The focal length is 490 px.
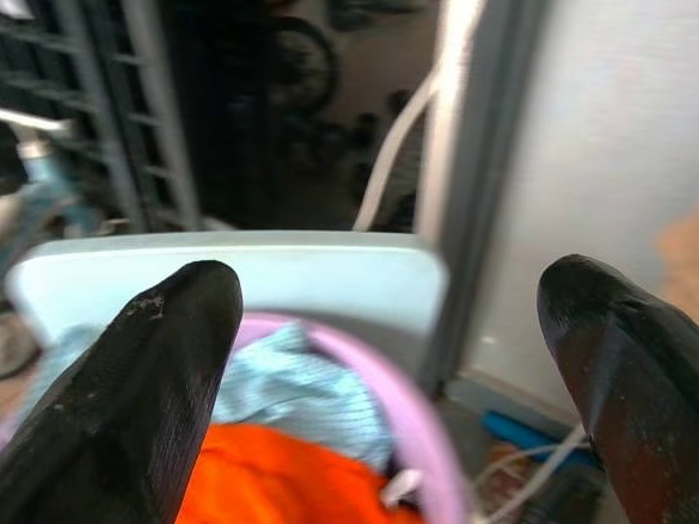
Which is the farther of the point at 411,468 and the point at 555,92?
the point at 555,92

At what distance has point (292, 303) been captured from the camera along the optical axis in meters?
0.440

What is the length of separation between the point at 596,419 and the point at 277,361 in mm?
336

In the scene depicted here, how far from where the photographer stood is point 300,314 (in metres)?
0.445

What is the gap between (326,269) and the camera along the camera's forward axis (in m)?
0.426

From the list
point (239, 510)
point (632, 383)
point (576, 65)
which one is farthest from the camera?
point (576, 65)

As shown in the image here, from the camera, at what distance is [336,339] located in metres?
0.400

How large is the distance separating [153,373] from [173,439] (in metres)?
0.013

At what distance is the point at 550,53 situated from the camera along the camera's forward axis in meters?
0.640

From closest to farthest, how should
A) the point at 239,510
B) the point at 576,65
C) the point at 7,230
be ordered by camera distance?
the point at 239,510, the point at 576,65, the point at 7,230

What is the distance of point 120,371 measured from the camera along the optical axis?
63mm

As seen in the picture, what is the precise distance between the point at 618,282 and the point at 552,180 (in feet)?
2.303

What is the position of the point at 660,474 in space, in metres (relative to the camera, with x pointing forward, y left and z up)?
(0.066, -0.044, -0.030)

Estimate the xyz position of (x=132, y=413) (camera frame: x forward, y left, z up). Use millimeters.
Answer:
(61, 27, -19)

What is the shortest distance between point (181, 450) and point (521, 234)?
30.97 inches

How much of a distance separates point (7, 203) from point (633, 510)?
4.357ft

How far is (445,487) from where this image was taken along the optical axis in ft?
1.038

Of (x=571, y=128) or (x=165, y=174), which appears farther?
(x=165, y=174)

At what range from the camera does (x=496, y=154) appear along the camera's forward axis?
0.703m

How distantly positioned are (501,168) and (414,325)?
1.204ft

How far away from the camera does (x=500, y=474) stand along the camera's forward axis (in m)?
0.889

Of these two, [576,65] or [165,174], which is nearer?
[576,65]

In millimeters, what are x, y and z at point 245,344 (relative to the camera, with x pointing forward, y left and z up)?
(418, 90, -71)
